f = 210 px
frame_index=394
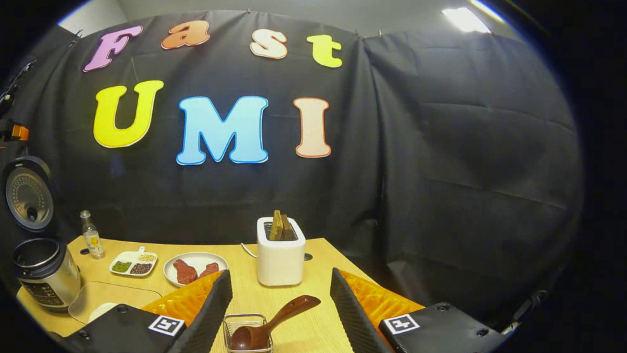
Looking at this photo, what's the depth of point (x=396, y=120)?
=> around 0.958 m
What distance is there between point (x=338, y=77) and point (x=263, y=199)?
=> around 0.796 m
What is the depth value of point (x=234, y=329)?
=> around 0.238 m
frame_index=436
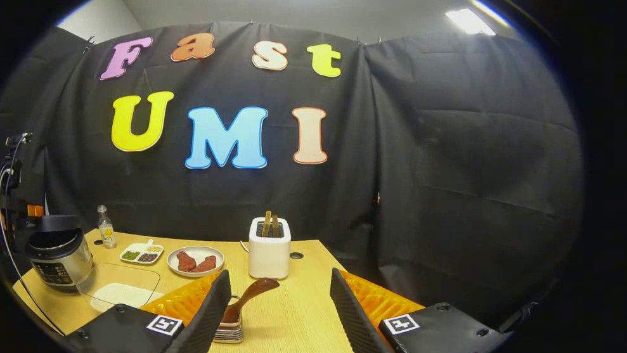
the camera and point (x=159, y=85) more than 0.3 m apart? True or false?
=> true
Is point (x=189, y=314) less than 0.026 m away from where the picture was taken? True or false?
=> false
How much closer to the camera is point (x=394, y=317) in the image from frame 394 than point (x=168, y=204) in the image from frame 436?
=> 0.677 m
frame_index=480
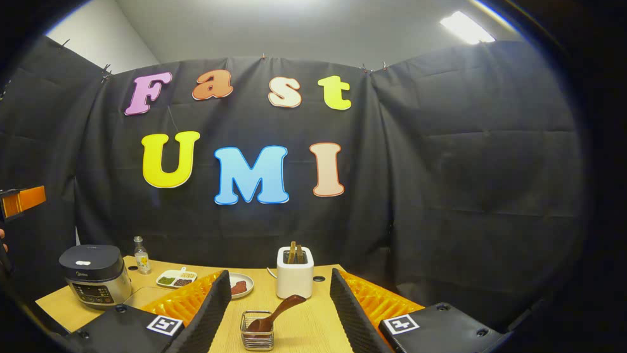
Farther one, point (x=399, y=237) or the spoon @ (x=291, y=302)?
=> point (x=399, y=237)
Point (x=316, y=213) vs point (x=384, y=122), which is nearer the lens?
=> point (x=316, y=213)
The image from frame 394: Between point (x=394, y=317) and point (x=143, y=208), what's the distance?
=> around 0.920 m
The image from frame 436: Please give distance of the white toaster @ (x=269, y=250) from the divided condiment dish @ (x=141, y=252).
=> around 0.521 m
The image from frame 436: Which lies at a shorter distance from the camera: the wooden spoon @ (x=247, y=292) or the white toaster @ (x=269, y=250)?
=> the wooden spoon
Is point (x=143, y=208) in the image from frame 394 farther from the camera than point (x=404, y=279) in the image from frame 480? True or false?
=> false
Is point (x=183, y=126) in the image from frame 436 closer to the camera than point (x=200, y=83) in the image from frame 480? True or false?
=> true
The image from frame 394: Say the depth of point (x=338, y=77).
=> around 0.949 m
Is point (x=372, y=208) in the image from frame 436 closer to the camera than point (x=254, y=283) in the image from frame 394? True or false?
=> false
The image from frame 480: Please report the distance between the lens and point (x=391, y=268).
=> around 0.981 m
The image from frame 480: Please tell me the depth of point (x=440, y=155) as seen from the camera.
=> around 0.876 m
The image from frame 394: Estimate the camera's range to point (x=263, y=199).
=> around 0.825 m
